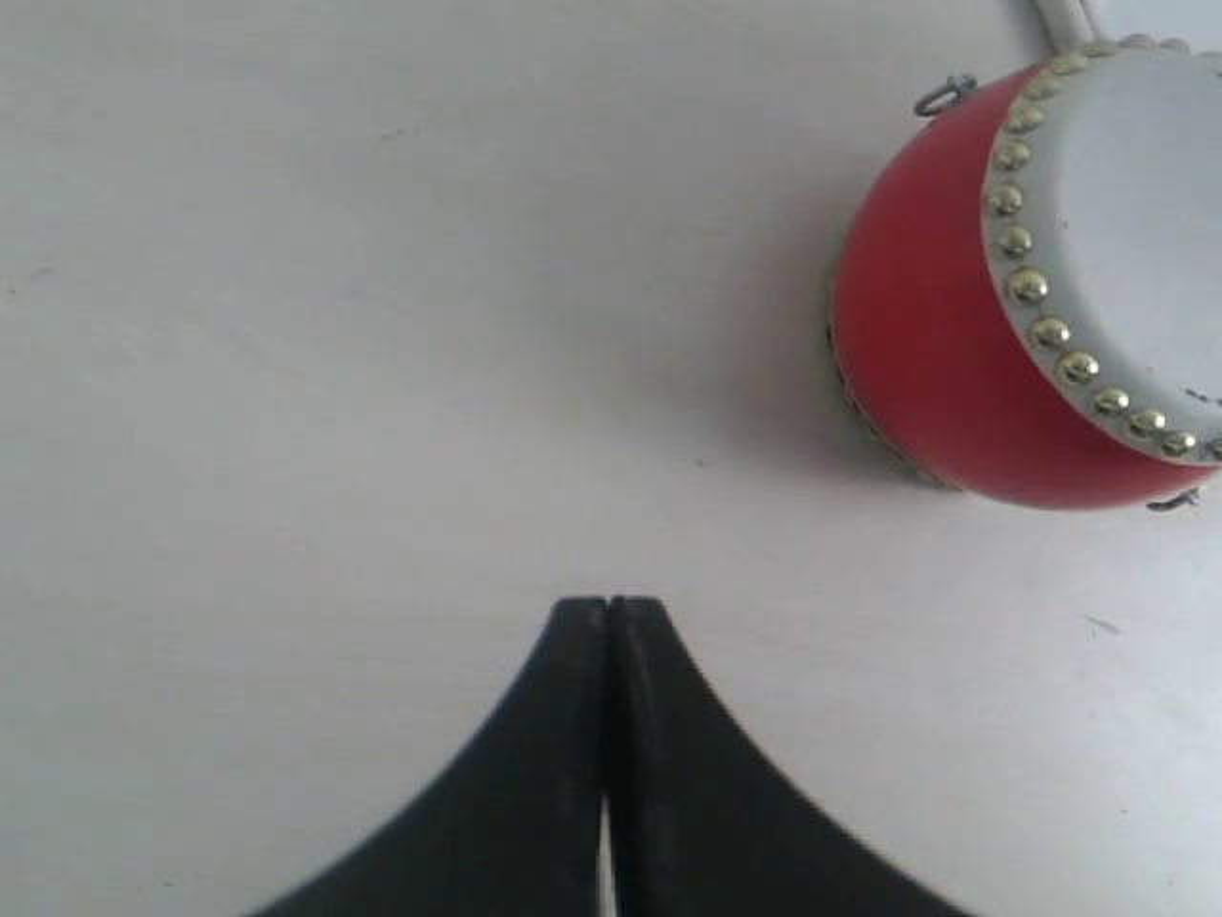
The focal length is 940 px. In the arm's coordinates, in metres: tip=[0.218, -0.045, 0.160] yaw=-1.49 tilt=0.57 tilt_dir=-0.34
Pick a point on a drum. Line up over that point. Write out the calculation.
Drum: at (1024, 329)
Where the gripper would land: (465, 606)
Error right in the image ≈ 0.131 m
Error up in the image ≈ 0.074 m
Image right, in the arm's axes = (cos(yaw), sin(yaw)) = (cos(-1.49), sin(-1.49)) = (0.081, -0.997)
Image up, in the arm's axes = (-sin(yaw), cos(yaw)) = (0.997, 0.081)
Move = error right × image right + error up × image up = 0.131 × (0.081, -0.997) + 0.074 × (0.997, 0.081) = (0.084, -0.125) m
Goal = tip + move = (0.218, -0.045) + (0.084, -0.125) = (0.302, -0.170) m
Distance to move = √(0.084² + (-0.125)²) = 0.151 m
Lined up to begin with (within 0.02 m)? 0.151 ≥ 0.02, so no
